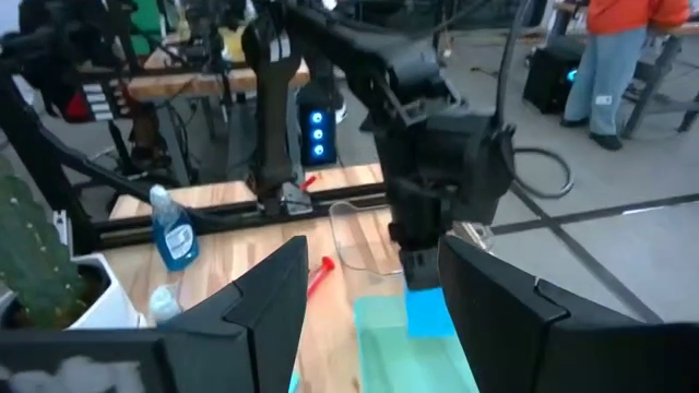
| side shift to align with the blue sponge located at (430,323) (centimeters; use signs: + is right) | 9.4 |
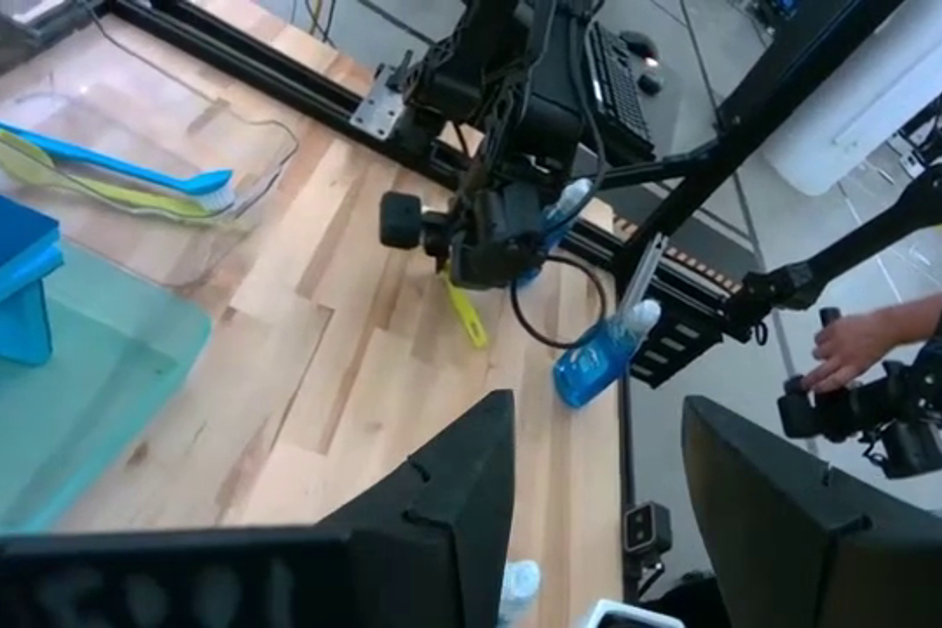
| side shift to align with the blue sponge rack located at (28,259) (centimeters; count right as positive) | -32.7 |
